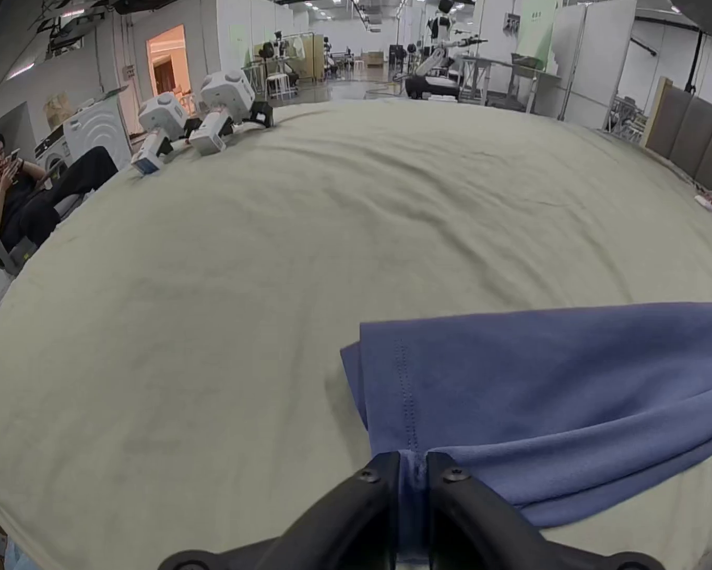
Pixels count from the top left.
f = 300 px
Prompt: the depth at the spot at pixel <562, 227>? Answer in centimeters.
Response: 25.9 centimeters.

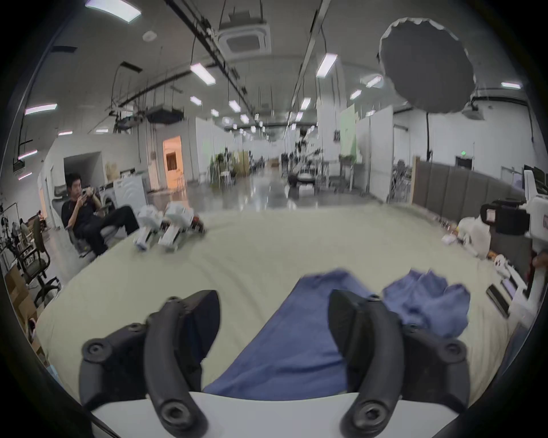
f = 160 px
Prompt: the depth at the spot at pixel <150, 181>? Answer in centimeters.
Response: 539.5 centimeters.

